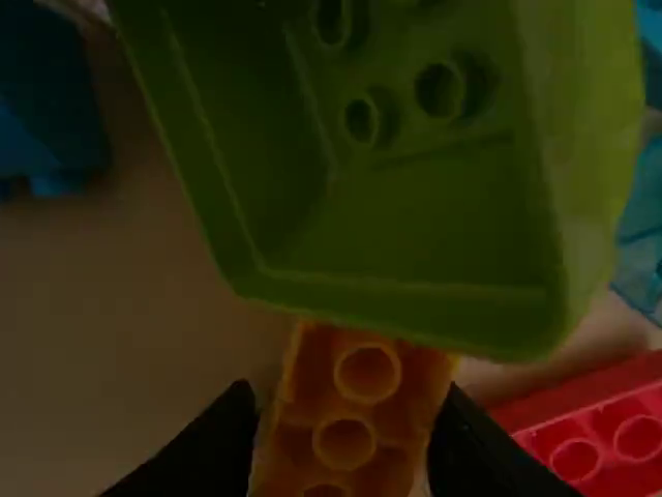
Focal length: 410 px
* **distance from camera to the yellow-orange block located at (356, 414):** 75 mm.
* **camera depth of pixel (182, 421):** 106 mm.
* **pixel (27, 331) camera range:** 99 mm.
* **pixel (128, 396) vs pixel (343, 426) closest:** Pixel (343, 426).
